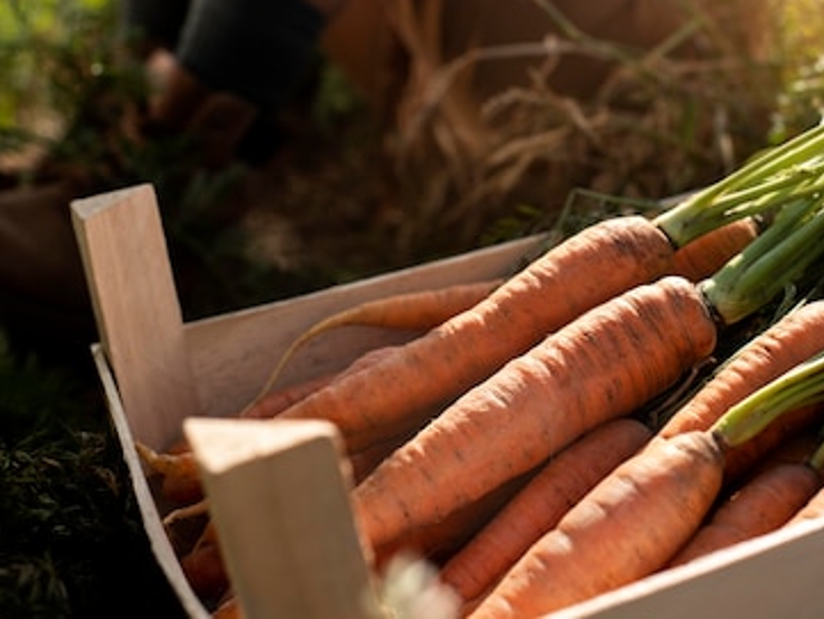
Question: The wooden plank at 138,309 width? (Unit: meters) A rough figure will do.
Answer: ~0.03 m

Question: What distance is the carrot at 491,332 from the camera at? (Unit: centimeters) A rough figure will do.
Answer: ~83 cm

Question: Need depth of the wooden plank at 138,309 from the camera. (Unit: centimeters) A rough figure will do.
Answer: ~83 cm

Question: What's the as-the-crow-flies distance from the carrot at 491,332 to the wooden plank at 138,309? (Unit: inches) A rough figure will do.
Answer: ~6 in

